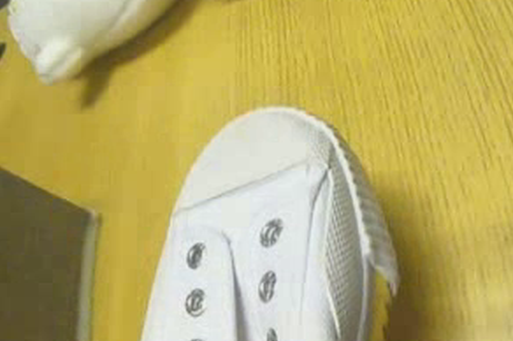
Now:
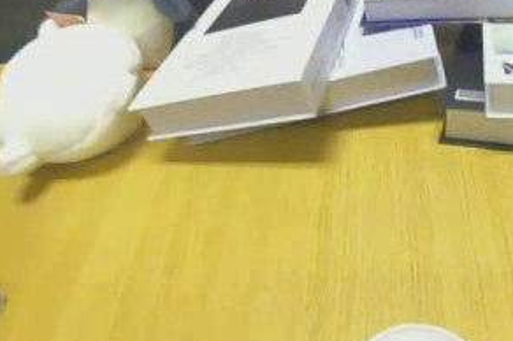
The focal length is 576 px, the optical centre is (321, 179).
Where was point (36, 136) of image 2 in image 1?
[72, 25]
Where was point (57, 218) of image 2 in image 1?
[130, 107]
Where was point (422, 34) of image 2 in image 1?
out of view
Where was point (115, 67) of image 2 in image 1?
out of view
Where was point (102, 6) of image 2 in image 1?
out of view
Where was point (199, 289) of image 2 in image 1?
[338, 116]
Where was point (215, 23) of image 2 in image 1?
out of view
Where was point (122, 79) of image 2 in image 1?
out of view
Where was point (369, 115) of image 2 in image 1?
out of view
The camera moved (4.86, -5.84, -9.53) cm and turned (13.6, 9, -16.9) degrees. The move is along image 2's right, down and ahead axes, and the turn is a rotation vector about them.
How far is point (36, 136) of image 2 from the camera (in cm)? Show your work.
Match in image 1: (72, 25)
Lens distortion: too large to triangulate
Depth by eye ≈ 49.0 cm
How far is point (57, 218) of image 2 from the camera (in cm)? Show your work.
Match in image 1: (130, 107)
Lens distortion: too large to triangulate
Depth by eye ≈ 48.4 cm
